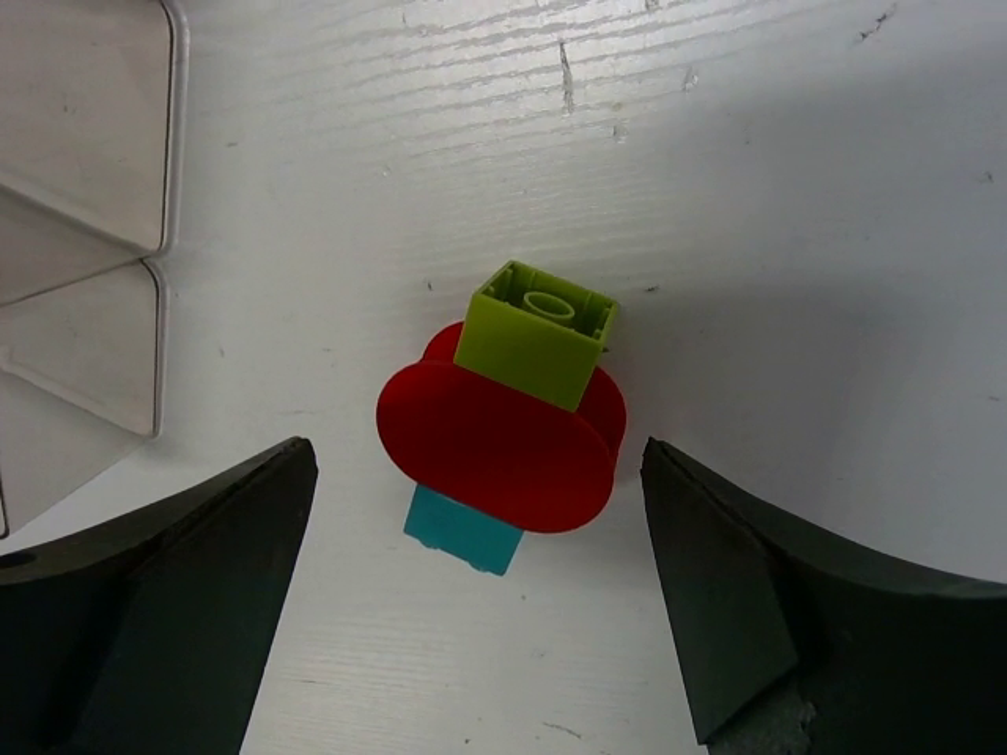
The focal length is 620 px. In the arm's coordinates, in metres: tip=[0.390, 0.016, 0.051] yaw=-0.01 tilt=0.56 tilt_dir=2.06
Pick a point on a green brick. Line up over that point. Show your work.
Green brick: pixel (537, 329)
Where the gripper would land: (484, 446)
Offset right in the picture ≈ 0.013 m
Offset up in the picture ≈ 0.032 m
Picture right, in the arm's axes = (cos(yaw), sin(yaw)) = (cos(-0.01), sin(-0.01)) = (1.000, -0.010)
Picture up, in the arm's axes = (-sin(yaw), cos(yaw)) = (0.010, 1.000)
Move = offset right × picture right + offset up × picture up = 0.013 × (1.000, -0.010) + 0.032 × (0.010, 1.000) = (0.013, 0.032) m
Goal = tip + move = (0.390, 0.016) + (0.013, 0.032) = (0.403, 0.048) m
Distance to move = √(0.013² + 0.032²) = 0.035 m
Already lined up (within 0.02 m)? 0.035 ≥ 0.02, so no
